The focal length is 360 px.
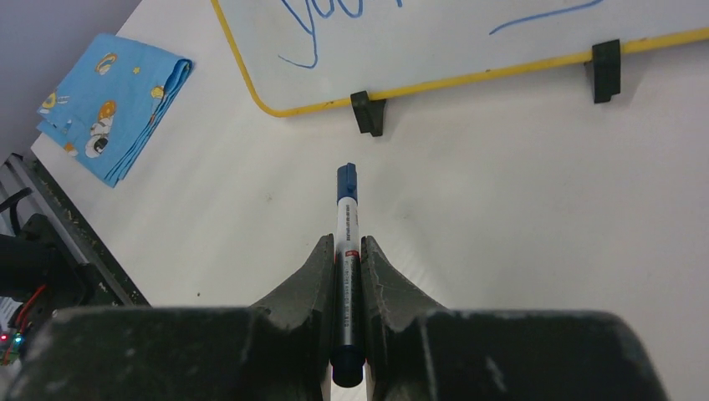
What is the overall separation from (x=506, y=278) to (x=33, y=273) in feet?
1.533

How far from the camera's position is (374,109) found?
0.278 m

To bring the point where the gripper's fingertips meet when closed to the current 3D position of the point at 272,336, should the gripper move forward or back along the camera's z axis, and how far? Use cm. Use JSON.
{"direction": "back", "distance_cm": 10.6}

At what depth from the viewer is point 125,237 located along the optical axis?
384mm

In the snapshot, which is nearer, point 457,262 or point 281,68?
point 457,262

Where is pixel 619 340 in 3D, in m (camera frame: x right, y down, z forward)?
(0.025, 0.013, 0.033)

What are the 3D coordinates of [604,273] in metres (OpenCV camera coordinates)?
(0.137, 0.039, 0.194)

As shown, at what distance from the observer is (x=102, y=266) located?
0.385m

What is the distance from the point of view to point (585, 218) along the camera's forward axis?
8.18 inches

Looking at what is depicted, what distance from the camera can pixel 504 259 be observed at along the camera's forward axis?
21.8cm

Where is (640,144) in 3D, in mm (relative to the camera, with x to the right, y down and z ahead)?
(169, -34, 209)

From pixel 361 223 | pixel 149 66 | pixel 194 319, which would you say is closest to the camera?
pixel 194 319

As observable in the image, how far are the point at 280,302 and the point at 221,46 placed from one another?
446 mm

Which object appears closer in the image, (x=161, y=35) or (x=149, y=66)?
(x=149, y=66)

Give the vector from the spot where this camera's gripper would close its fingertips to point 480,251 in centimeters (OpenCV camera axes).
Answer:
(8.2, 1.4, 7.7)

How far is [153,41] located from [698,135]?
0.615 meters

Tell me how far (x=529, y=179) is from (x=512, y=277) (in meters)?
0.064

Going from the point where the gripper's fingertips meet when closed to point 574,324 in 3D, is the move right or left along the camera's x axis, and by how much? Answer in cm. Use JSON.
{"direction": "right", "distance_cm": 2.3}

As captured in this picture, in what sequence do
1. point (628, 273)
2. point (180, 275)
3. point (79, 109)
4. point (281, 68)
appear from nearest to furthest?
point (628, 273)
point (281, 68)
point (180, 275)
point (79, 109)

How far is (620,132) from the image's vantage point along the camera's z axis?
8.51 inches

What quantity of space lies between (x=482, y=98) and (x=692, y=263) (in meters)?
0.156

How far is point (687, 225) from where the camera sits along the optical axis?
187mm

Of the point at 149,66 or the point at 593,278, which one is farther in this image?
the point at 149,66

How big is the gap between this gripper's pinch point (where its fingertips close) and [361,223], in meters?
0.120

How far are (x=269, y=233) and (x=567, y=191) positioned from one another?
22.0 centimetres

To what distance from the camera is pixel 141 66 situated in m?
0.478

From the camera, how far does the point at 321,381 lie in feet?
0.263
